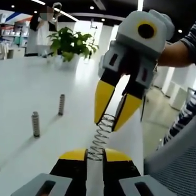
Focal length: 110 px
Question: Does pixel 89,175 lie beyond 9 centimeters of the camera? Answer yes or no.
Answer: Yes

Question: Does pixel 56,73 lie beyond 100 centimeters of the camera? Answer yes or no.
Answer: No

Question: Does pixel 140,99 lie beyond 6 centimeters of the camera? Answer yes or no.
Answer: Yes

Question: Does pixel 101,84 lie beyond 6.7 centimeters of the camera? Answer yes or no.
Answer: Yes

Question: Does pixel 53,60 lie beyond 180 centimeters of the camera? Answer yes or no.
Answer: No

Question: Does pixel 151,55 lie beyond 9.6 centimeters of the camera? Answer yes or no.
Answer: Yes

